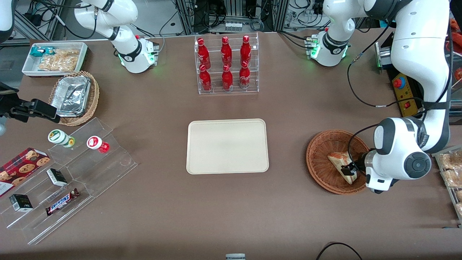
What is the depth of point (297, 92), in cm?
121.2
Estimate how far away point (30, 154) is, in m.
0.897
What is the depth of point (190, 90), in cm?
124.9
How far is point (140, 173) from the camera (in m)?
1.089
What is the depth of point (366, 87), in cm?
120.3
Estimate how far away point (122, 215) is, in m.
1.020
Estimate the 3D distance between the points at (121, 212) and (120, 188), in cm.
10.6
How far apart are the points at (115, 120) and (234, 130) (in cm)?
60.8
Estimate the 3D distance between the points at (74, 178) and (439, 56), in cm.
138.9
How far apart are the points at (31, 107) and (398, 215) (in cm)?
128.5
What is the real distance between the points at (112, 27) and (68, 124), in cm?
53.3
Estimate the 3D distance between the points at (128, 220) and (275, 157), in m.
0.693
